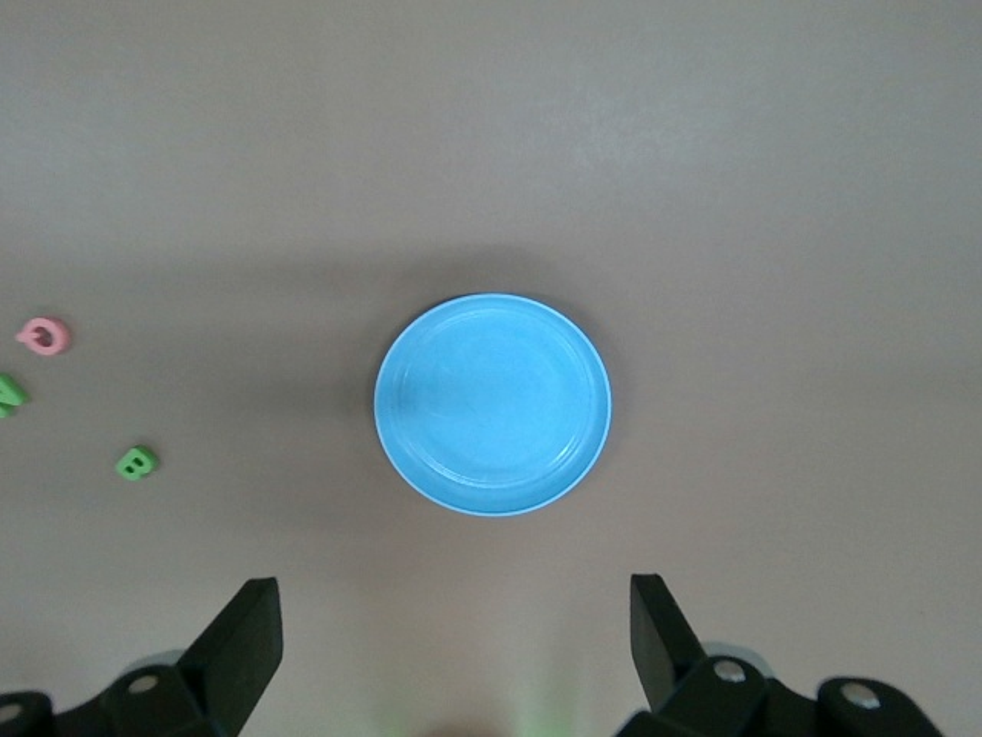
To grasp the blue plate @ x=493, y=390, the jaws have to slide right.
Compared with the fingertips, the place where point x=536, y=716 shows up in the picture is lower.
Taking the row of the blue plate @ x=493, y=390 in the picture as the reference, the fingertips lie below it.
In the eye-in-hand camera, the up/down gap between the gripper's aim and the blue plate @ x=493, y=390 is 2mm up.
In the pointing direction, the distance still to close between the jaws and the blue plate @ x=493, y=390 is 352mm.
